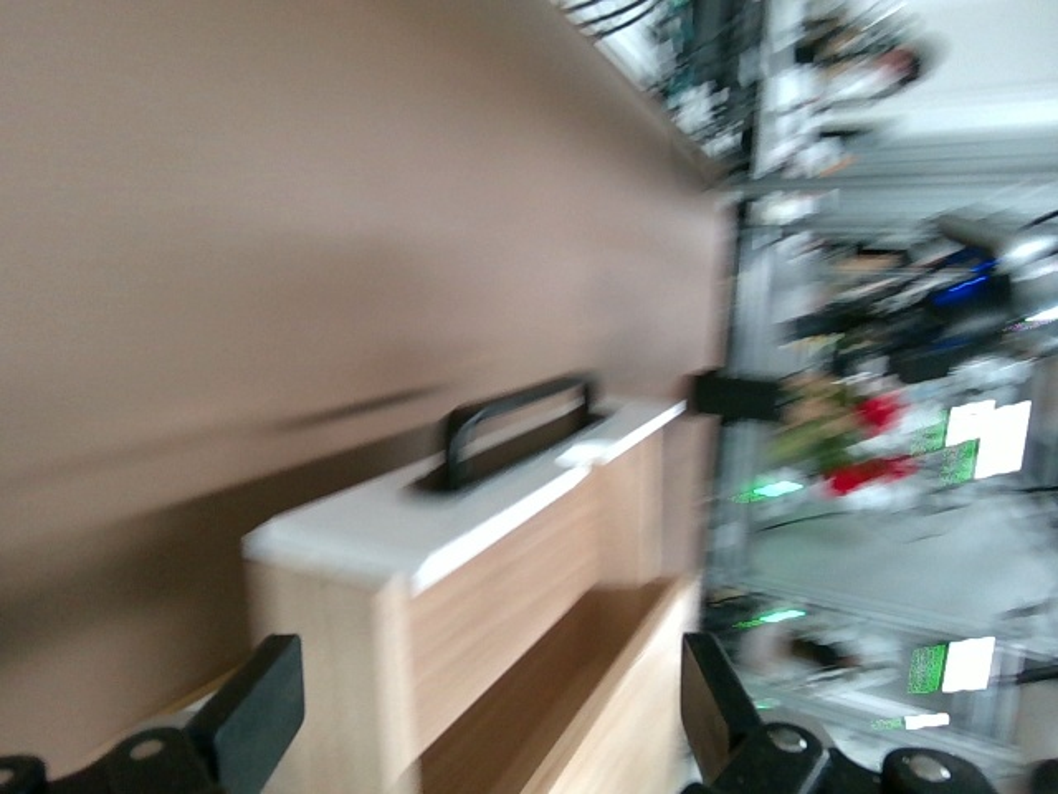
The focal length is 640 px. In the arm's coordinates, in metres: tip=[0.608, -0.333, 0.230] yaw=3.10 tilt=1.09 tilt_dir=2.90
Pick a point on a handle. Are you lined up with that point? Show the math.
Handle: pixel (465, 420)
Spot straight below the gripper: (17, 489)
Gap right in the picture ≈ 0.149 m
Gap up in the picture ≈ 0.006 m
Picture right, in the arm's axes = (cos(yaw), sin(yaw)) = (cos(3.10), sin(3.10)) = (-0.999, 0.042)
Picture up, in the arm's axes = (-sin(yaw), cos(yaw)) = (-0.042, -0.999)
Move = gap right · picture right + gap up · picture up = 0.149 · (-0.999, 0.042) + 0.006 · (-0.042, -0.999) = (-0.149, 0.000) m
New position = tip + move = (0.608, -0.333) + (-0.149, 0.000) = (0.459, -0.333) m
Length of the move = √((-0.149)² + 0.000²) = 0.149 m
Lined up (within 0.02 m)? 0.149 ≥ 0.02, so no
